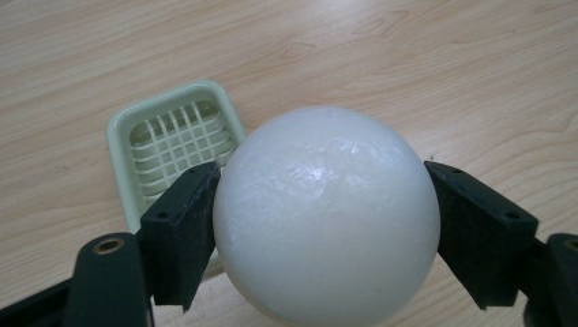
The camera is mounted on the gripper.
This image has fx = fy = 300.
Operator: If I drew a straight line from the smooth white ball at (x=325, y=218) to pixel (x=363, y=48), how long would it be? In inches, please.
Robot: About 9.0 in
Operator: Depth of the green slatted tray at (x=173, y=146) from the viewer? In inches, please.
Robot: About 8.2 in
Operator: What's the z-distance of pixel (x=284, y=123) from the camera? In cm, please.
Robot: About 8.5 cm
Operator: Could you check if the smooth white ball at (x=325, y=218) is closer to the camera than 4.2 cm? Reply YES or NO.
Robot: NO
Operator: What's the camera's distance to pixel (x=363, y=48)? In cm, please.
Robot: About 26.1 cm
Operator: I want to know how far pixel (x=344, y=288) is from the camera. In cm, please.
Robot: About 7.0 cm
